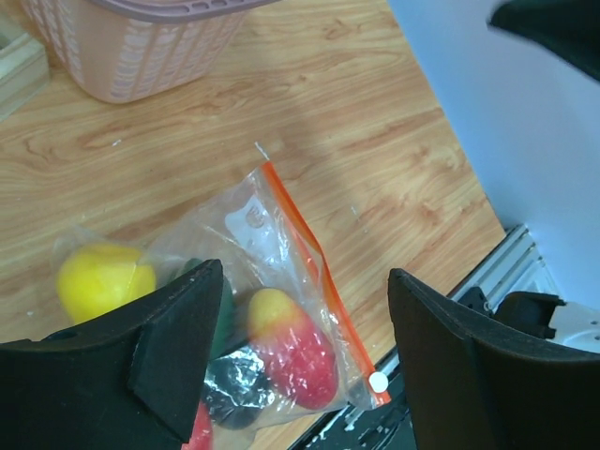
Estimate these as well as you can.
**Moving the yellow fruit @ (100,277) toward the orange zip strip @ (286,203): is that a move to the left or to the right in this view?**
right

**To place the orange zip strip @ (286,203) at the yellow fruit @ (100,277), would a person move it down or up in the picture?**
down

